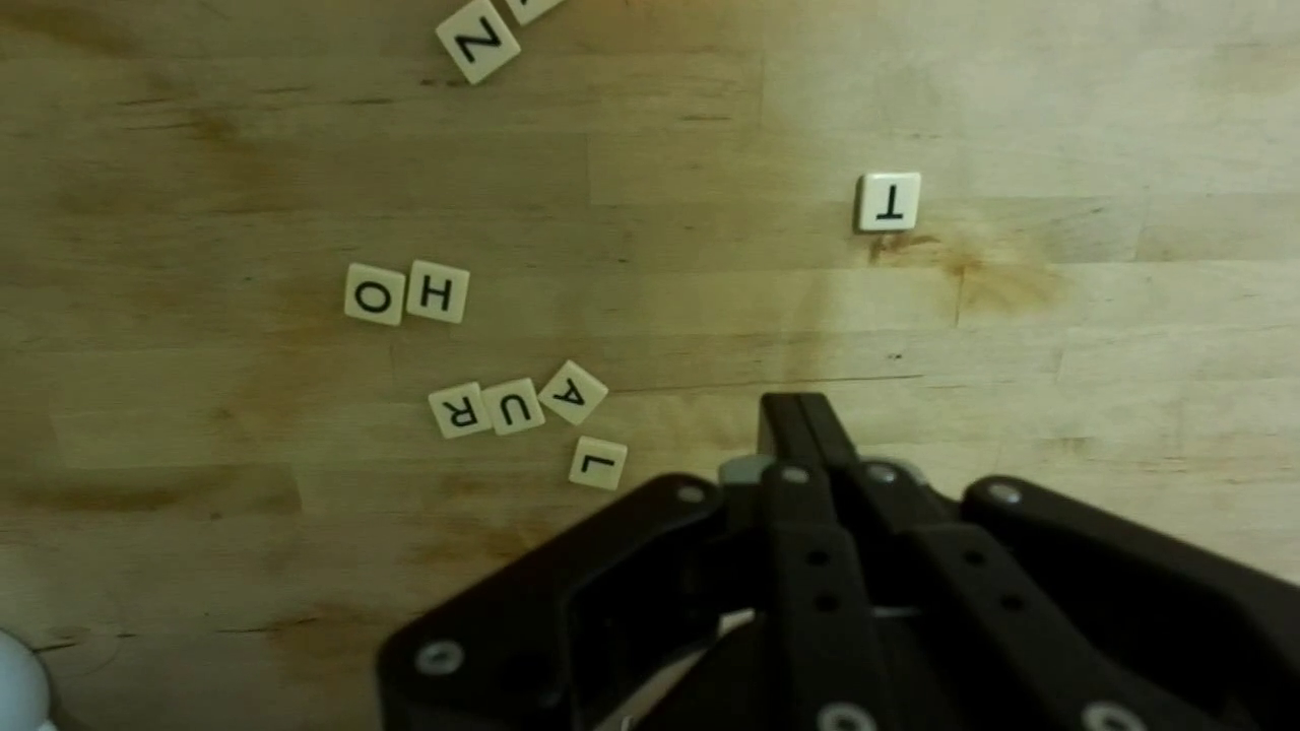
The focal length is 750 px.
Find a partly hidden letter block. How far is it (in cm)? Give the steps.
Location: (575, 392)
Edges: (556, 413), (590, 374)
Apparent size = sqrt((590 - 556)^2 + (413 - 374)^2) = 52 px
Actual size ≈ 1.9 cm
Distance = focal length * actual size / apparent size = 750 * 1.9 / 52 = 27.4 cm
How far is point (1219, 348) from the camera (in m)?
0.278
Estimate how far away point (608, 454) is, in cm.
27.9
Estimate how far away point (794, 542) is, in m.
0.101
